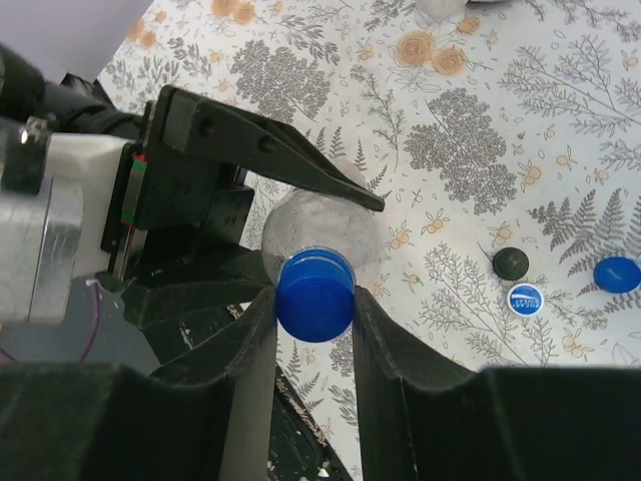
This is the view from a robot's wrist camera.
If the left and right halves of the photo were swapped, would the black cap at (x=511, y=263) end up in the right half?
a) yes
b) no
Answer: b
On a round trip from its current spot to the blue bottle cap at (x=617, y=275) and back, does the gripper's return leg head left in the camera view?
a) no
b) yes
Answer: b
If I want to set a napkin beside the black cap at (x=511, y=263) on the side away from the blue bottle cap at (x=617, y=275), which side of the black cap at (x=511, y=263) is that in the image, left or right?
a) left
b) right
Answer: a
